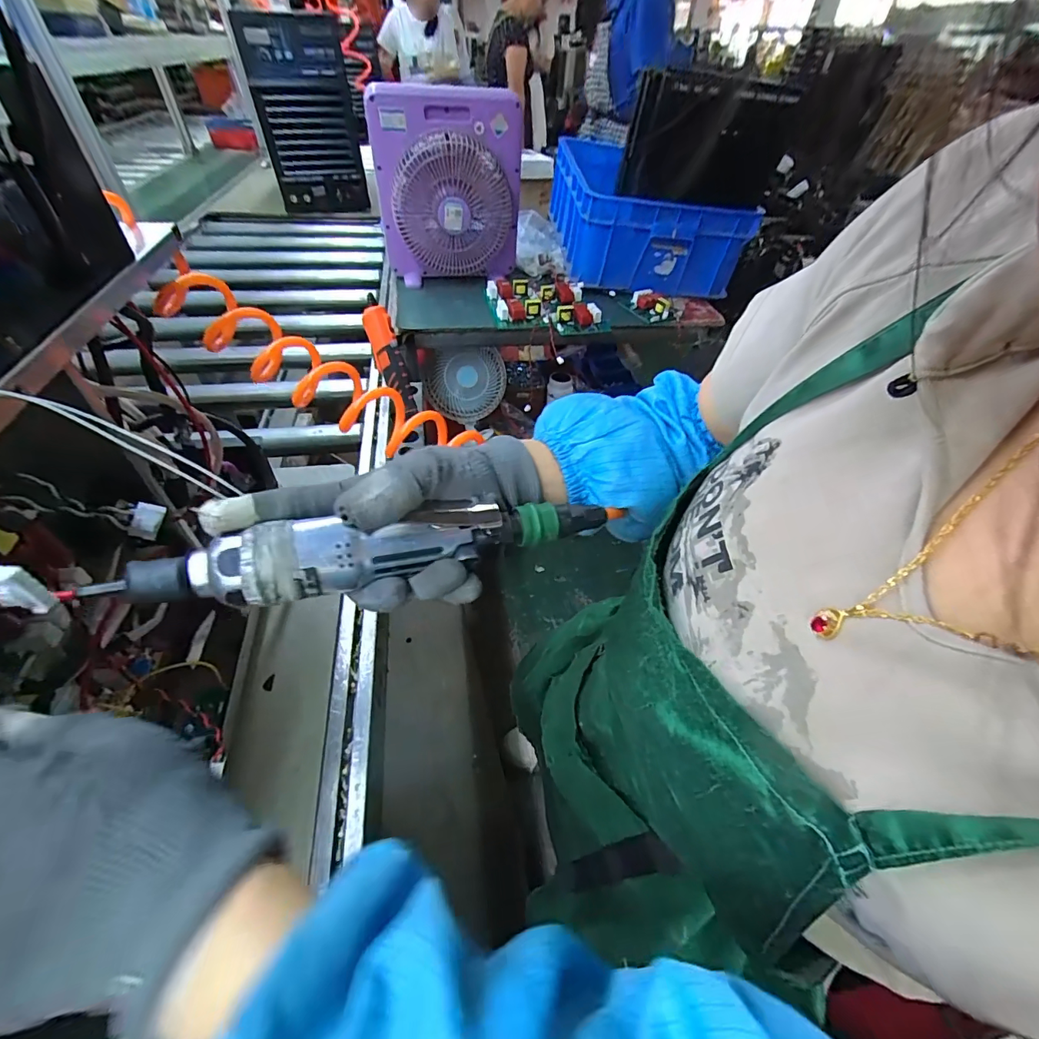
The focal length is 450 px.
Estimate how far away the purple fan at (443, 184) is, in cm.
96.4
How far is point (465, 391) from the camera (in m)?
1.093
